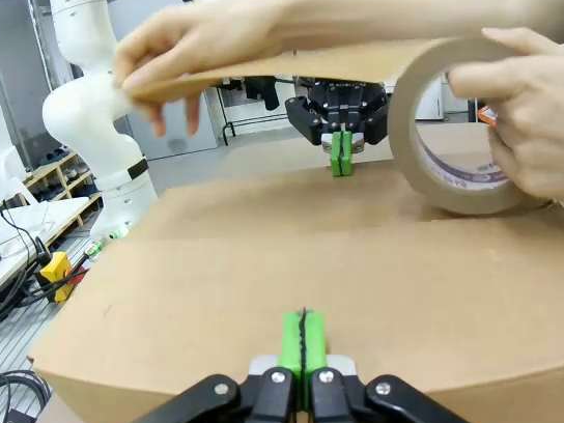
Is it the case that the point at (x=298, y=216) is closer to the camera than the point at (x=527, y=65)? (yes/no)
no
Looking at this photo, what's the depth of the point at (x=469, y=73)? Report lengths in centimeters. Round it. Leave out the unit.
17
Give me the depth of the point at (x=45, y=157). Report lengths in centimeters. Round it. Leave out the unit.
266
